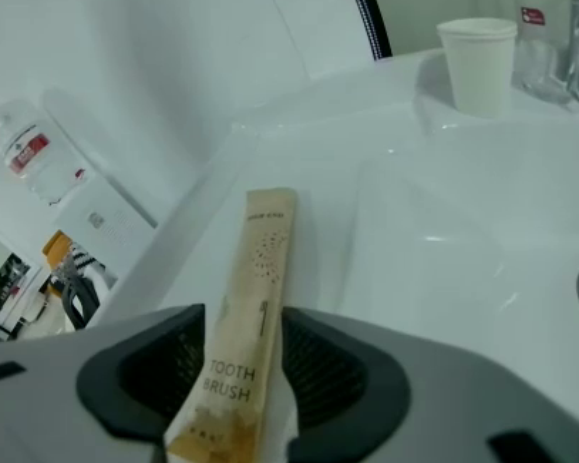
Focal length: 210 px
1. Find the white sink counter. Give the pixel, then the depth in centimetres.
column 269, row 128, 29.8cm
2. whats closer to the camera the point at column 174, row 120 or the point at column 117, row 225
The point at column 174, row 120 is closer to the camera.
